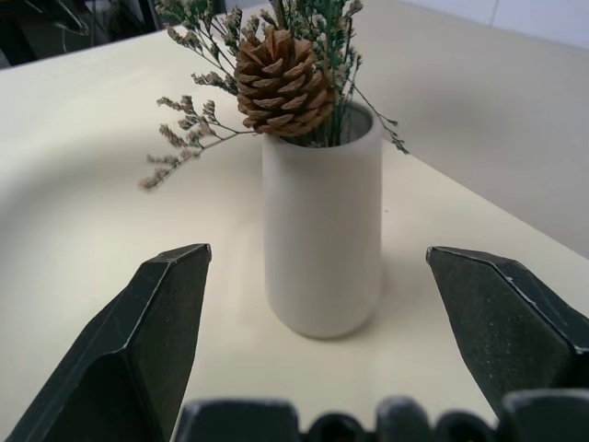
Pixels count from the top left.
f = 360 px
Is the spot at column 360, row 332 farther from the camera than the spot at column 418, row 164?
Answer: no
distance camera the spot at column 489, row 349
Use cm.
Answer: 7.6 cm
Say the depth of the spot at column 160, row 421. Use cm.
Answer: 6.5 cm
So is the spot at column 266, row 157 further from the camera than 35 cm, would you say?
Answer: no
